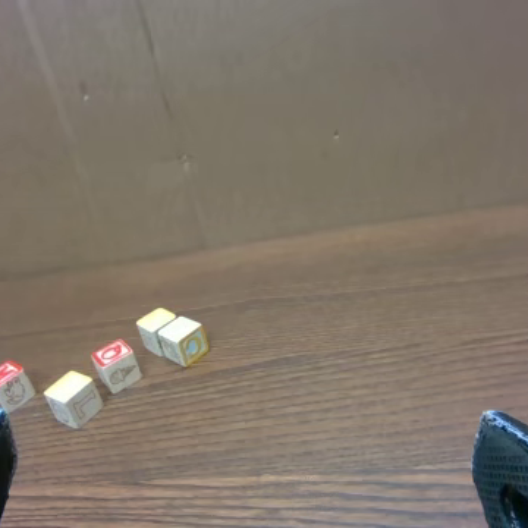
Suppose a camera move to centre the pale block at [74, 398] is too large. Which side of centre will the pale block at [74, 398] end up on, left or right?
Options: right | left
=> right
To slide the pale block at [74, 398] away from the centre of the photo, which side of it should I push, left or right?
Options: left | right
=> right
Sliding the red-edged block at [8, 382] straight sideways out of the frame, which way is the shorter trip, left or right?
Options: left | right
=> left
